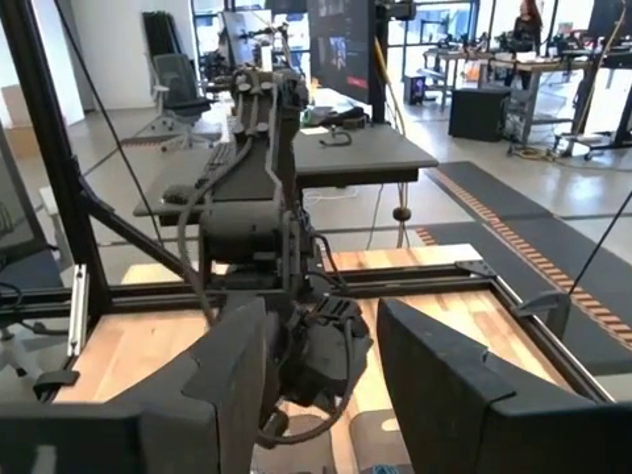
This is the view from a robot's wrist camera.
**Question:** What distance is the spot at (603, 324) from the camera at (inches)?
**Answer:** ~84.9 in

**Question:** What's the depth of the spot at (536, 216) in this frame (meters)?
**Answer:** ~3.362 m

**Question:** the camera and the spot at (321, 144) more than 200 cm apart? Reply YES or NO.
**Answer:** NO

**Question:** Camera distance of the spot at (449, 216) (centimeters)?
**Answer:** ~336.0 cm

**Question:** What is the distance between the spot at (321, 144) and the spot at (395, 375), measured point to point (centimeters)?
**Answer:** ~123.5 cm

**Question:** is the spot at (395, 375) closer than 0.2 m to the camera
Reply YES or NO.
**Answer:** YES

